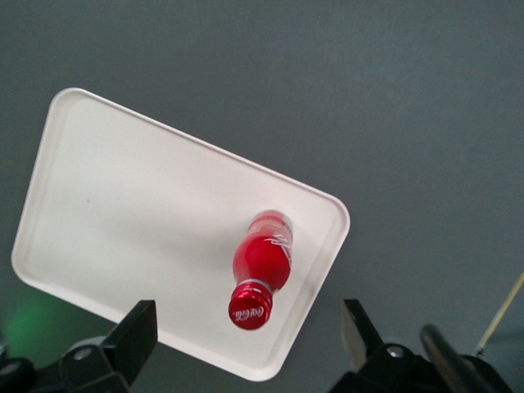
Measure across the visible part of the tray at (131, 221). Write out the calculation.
Actual span ≈ 36.2 cm
Edge pixels: (31, 177), (315, 298)
Span in pixels = √((315 − 31)² + (298 − 177)²) = 309 px
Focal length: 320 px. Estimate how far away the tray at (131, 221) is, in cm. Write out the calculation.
Depth = focal length × actual span ÷ span in pixels = 320 × 36.2 ÷ 309 = 37.5 cm
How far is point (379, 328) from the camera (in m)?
0.36
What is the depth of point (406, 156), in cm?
33.6
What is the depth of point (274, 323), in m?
0.38
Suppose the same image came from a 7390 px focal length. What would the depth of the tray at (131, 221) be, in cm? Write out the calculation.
Depth = focal length × actual span ÷ span in pixels = 7390 × 36.2 ÷ 309 = 865.8 cm
